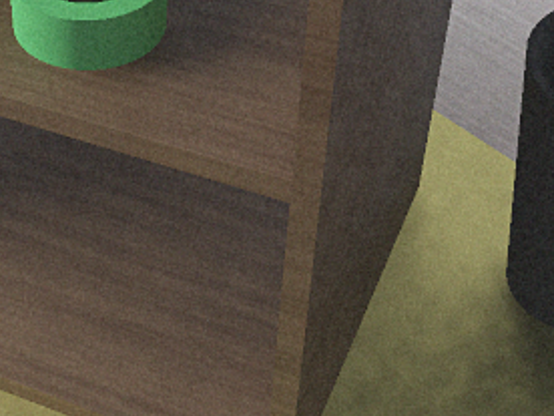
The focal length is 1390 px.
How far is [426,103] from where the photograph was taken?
21.53 inches

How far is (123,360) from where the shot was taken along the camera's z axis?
515 millimetres

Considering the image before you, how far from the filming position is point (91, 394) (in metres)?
0.503

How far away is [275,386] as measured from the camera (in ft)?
1.473
